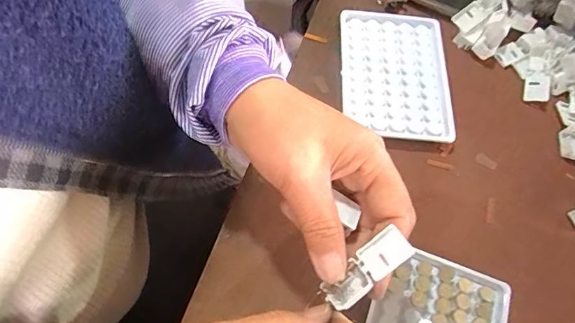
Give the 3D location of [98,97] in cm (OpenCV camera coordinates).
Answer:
(-11.4, -3.9, 23.8)

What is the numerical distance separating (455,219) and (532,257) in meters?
0.064

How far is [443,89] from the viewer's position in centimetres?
38.5

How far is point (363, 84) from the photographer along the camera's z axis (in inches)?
14.68

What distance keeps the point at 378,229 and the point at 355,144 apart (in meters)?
0.051

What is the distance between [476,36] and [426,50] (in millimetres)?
51

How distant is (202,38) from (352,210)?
0.454ft

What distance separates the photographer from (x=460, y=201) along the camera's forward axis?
1.151ft

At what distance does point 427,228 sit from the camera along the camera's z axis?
0.335 metres

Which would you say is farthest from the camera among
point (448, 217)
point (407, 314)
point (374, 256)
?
point (448, 217)

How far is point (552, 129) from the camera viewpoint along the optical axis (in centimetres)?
39.4

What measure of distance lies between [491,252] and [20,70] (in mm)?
345

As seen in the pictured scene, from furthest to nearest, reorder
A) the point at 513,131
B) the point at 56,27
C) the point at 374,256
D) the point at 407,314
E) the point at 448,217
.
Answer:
the point at 513,131, the point at 448,217, the point at 407,314, the point at 374,256, the point at 56,27

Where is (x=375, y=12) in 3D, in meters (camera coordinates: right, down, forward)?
(0.083, -0.143, 0.404)

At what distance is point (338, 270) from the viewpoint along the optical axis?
235 millimetres

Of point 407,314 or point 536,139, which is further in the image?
point 536,139

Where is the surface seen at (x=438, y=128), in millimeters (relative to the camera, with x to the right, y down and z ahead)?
(128, -28, 364)

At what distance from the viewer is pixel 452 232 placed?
1.107ft

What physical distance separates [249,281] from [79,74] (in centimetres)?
18.2

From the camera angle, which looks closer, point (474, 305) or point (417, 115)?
point (474, 305)

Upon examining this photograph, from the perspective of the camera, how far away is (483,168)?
1.207 feet

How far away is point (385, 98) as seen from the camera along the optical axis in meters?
0.370

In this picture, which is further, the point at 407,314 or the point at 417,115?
the point at 417,115
